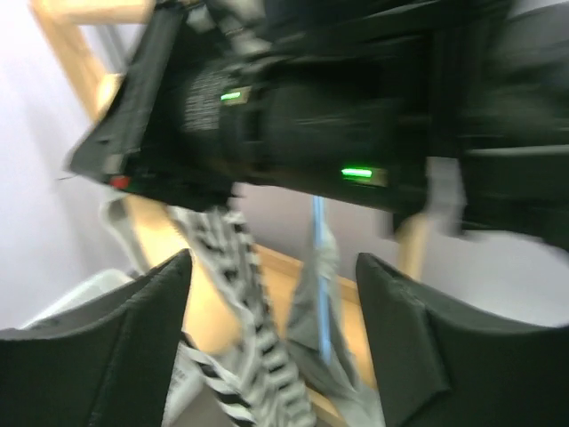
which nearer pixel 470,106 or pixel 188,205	pixel 470,106
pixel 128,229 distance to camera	197 mm
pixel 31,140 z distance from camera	635 mm
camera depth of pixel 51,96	647 mm
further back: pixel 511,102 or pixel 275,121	pixel 275,121
